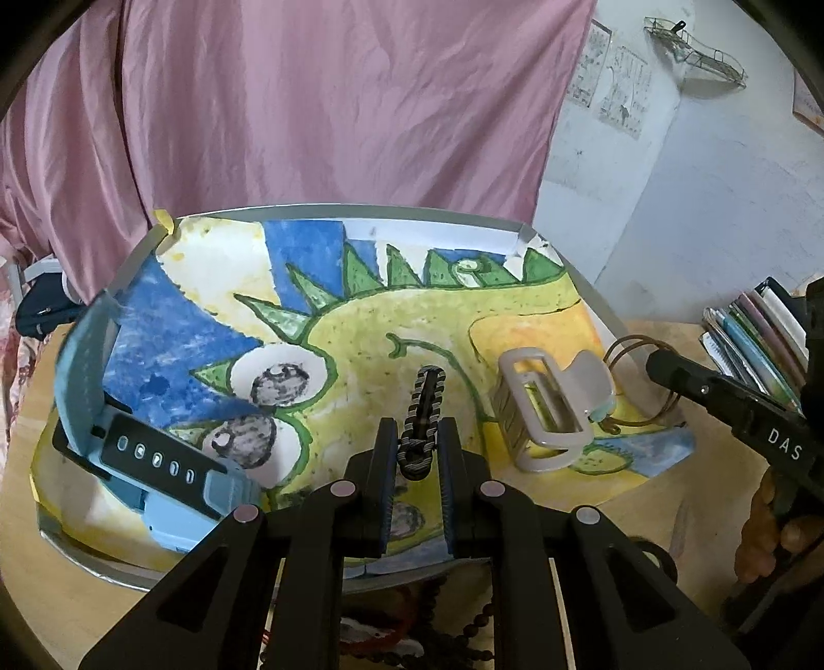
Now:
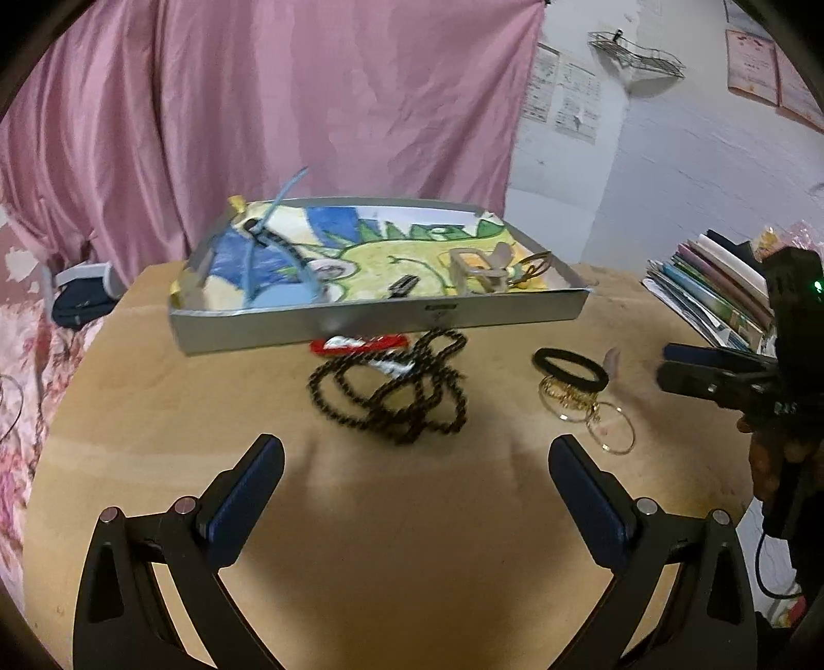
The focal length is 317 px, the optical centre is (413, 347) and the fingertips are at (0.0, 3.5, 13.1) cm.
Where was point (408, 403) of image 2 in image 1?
out of view
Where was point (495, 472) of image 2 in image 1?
out of view
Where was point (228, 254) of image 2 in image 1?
[135, 330]
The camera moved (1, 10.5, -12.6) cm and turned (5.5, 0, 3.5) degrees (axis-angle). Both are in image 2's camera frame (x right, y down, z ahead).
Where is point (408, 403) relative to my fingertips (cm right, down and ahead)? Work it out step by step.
In image 1: out of view, so can't triangulate
Estimated depth ≈ 17.9 cm
Right of the camera = (x - centre x) × depth / focal length = (408 - 413) × 17.9 / 317 = -0.3 cm
Down from the camera = (y - centre y) × depth / focal length = (403 - 347) × 17.9 / 317 = 3.2 cm
From the fingertips = (right, down, depth) - fingertips = (-0.3, 3.2, 17.9) - (0.0, 3.5, 13.1) = (-0.3, -0.3, 4.8) cm
Between the fingers? no
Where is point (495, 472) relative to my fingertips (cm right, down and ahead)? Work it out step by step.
In image 1: out of view, so can't triangulate
Estimated depth ≈ 15.2 cm
Right of the camera ≈ 4.3 cm
Down from the camera ≈ 6.5 cm
From the fingertips = (right, down, depth) - fingertips = (4.3, 6.5, 15.2) - (0.0, 3.5, 13.1) = (4.3, 3.0, 2.1) cm
Between the fingers? no
